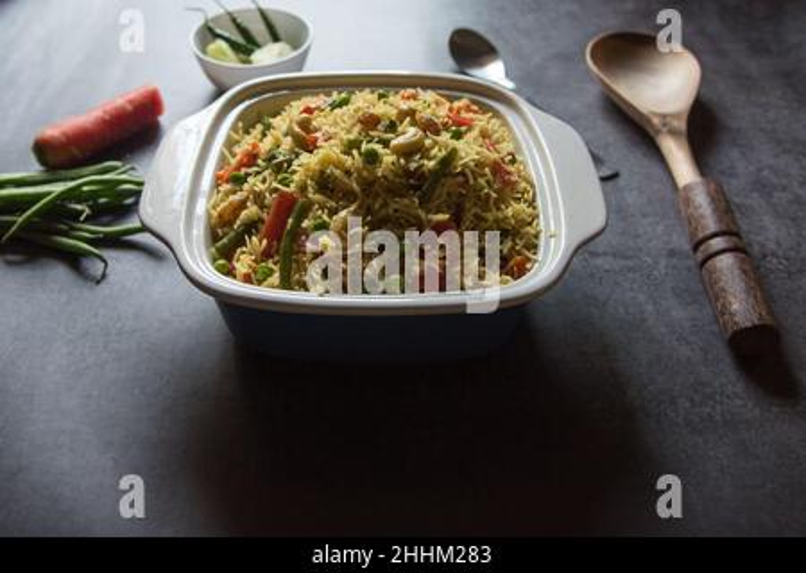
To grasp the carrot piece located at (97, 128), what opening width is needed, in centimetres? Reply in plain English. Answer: Side to side, the width of the carrot piece located at (97, 128) is about 2.8 centimetres.
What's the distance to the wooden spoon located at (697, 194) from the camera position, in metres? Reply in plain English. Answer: The wooden spoon located at (697, 194) sits 0.782 metres from the camera.
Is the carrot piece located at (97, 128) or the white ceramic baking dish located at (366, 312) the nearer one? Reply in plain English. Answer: Depth-wise, of the carrot piece located at (97, 128) and the white ceramic baking dish located at (366, 312), the nearer is the white ceramic baking dish.
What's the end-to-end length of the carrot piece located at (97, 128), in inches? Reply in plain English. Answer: The true length of the carrot piece located at (97, 128), not its pixel size, is 3.7 inches.
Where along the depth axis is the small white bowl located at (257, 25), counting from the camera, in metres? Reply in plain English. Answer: The z-distance from the camera to the small white bowl located at (257, 25) is 0.912 metres.
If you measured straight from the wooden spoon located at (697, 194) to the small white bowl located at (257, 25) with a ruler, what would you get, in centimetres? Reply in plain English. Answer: Taking depth into account, the wooden spoon located at (697, 194) and the small white bowl located at (257, 25) are 35.0 centimetres apart.
